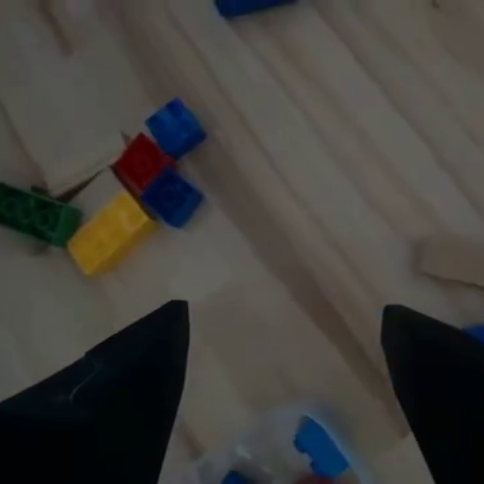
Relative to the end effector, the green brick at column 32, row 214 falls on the left.
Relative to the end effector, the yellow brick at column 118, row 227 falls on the left.
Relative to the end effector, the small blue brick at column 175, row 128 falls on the left.
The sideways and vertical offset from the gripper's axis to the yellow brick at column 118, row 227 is 4.2 inches left and 1.8 inches down.
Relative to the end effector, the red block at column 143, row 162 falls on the left.
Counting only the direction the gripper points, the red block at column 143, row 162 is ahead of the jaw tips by 9.0 inches.
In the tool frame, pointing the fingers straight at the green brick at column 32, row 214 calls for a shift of 6.7 inches left and 1.4 inches down.
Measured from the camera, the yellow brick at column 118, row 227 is 12.7 inches away.
